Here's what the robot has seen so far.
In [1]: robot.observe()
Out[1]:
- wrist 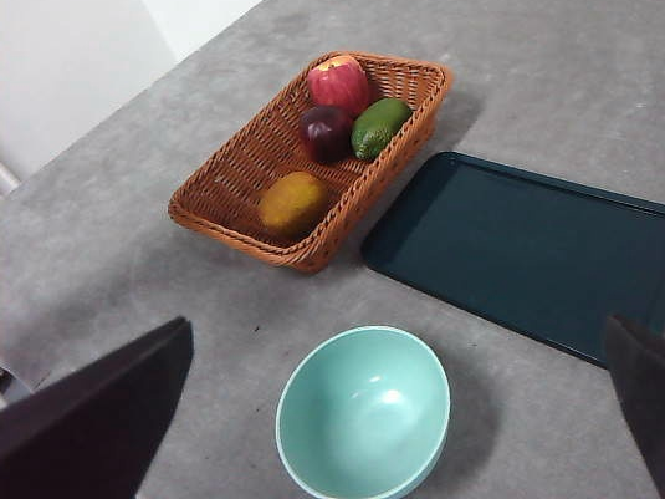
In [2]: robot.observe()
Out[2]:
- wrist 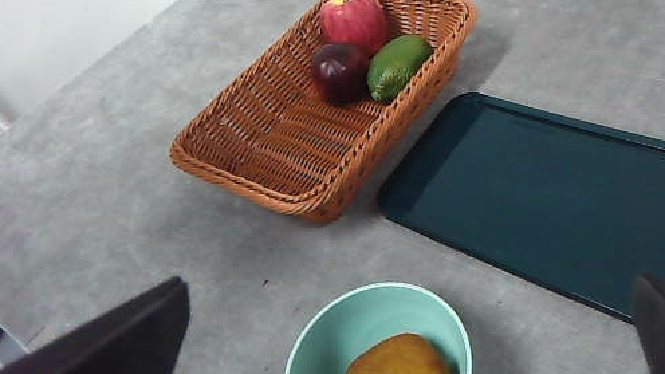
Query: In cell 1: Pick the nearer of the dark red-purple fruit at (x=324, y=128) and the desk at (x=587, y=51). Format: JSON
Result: {"answer": "dark red-purple fruit"}
